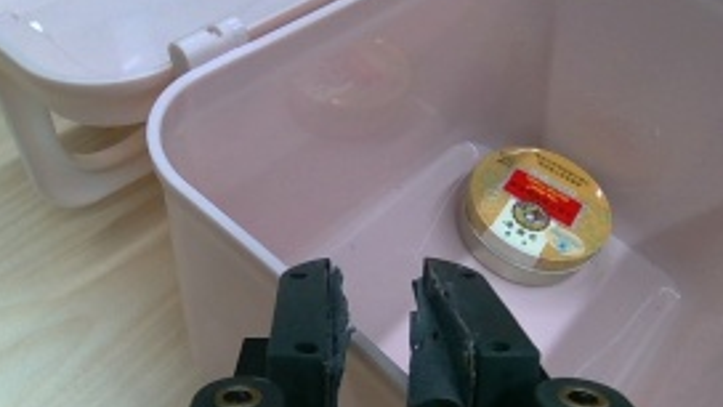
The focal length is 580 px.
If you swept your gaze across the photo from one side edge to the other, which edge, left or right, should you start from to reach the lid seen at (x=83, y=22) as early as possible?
Left

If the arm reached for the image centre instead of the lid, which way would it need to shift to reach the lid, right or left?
Left

